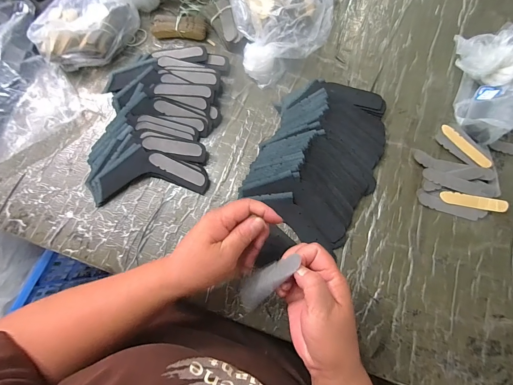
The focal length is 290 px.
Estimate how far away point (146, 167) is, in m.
0.40
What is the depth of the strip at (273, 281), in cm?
29.6
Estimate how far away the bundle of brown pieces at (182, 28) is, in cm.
48.5
